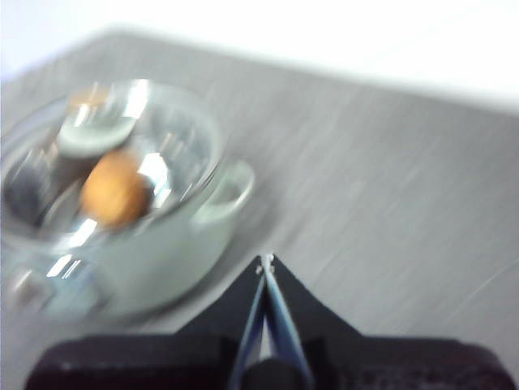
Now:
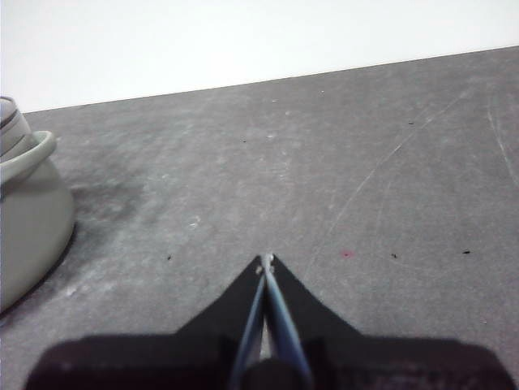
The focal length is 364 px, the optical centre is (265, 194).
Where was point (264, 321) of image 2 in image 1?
on the gripper
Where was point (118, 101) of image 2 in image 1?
[265, 57]
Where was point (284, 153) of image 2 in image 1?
[420, 203]
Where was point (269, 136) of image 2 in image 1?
[409, 173]
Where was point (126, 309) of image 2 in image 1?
hidden
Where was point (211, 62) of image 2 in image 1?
[368, 49]
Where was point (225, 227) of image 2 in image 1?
[355, 274]
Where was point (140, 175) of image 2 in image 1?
[284, 175]
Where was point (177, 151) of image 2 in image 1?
[318, 157]
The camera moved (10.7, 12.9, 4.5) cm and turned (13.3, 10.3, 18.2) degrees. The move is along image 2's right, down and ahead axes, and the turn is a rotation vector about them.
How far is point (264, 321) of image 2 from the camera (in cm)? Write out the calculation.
Match in image 1: it moves with the camera, so can't triangulate
Estimated depth ≈ 12.3 cm
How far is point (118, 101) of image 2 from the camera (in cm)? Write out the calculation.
Match in image 1: (265, 57)
Lens distortion: small
Without the rotation = (265, 57) rotated by (-13.3, -10.3, -18.2) degrees = (173, 161)
Disparity in y = 161 - 101 = 60 px
Pixels from centre = 161 - 194 = -33 px
Depth = (focal length · move down - pixels from centre · move ahead) / disparity = (364 · 12.9 - (-33) · 4.5) / 60 = (4695.6 - (-148.5)) / 60 = 4844.1 / 60 = 80.7 cm
